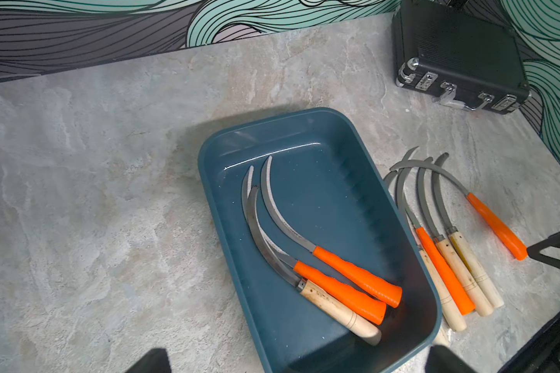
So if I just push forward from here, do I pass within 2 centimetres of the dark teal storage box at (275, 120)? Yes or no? No
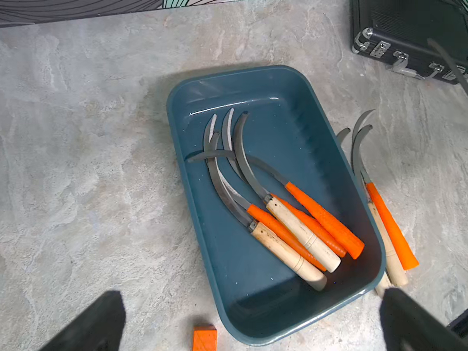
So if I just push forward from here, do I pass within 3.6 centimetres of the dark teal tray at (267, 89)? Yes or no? No
